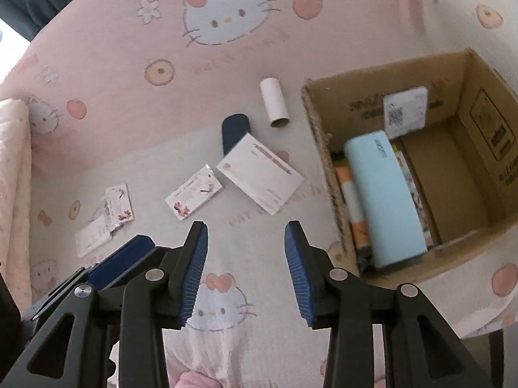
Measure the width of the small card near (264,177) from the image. 0.090 m
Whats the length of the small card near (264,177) 0.139 m
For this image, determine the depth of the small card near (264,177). 0.444 m
